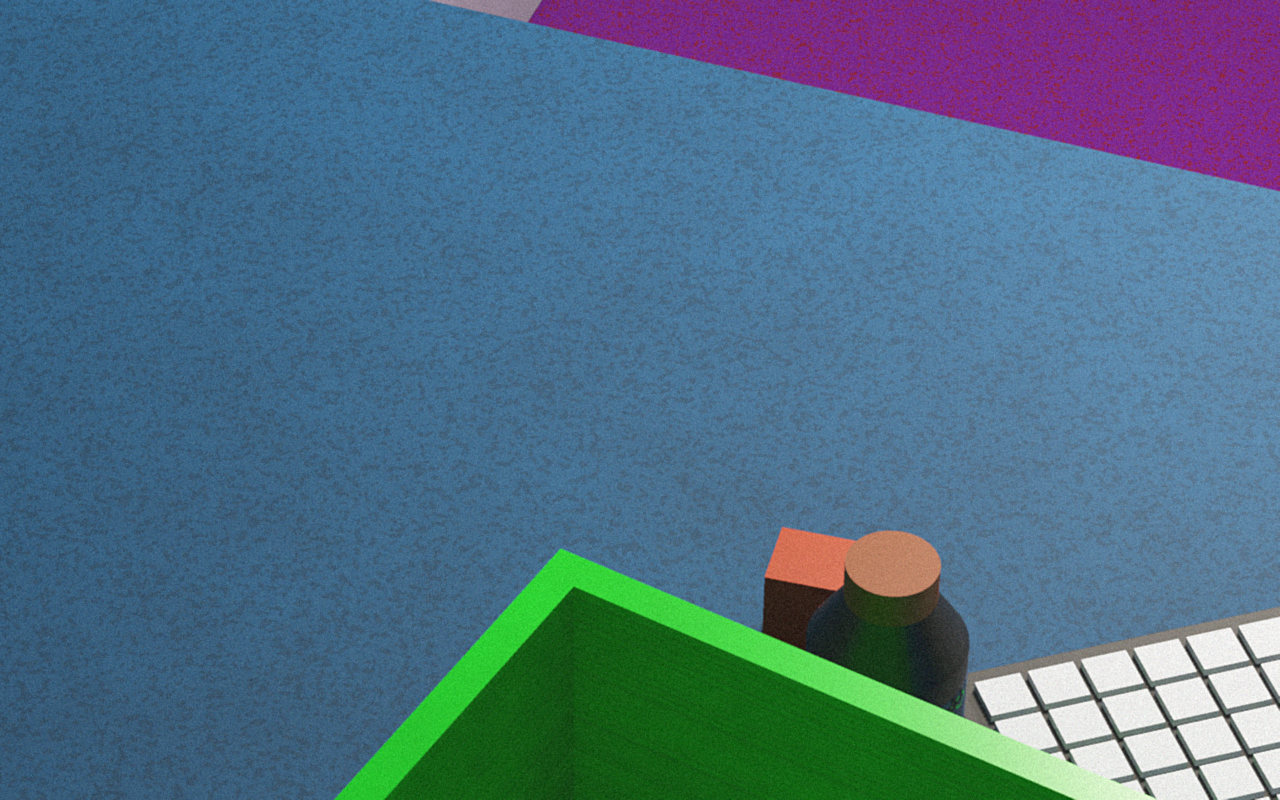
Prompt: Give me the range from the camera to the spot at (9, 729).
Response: About 4.6 ft

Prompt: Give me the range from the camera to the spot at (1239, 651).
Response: About 4.7 ft

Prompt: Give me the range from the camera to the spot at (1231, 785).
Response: About 4.5 ft

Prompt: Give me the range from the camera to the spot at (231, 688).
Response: About 4.7 ft

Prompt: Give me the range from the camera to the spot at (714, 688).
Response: About 4.0 ft

